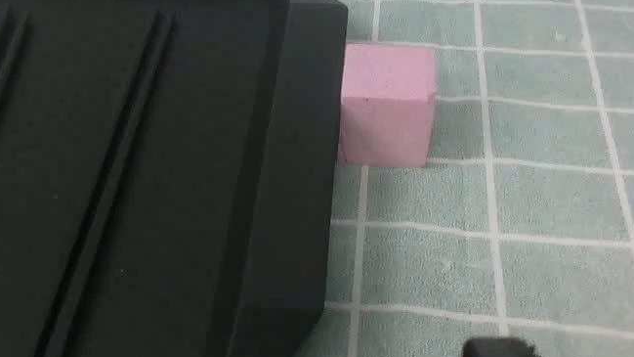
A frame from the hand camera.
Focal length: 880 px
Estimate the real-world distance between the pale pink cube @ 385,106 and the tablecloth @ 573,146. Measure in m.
Straight line: 0.089 m.
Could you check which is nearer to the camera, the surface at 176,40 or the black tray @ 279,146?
It's the black tray @ 279,146.
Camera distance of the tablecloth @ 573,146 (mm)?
387 mm.
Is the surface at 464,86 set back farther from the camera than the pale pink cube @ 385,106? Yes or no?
yes
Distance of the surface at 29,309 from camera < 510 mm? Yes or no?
yes
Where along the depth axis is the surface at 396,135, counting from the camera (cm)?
36.3 cm.
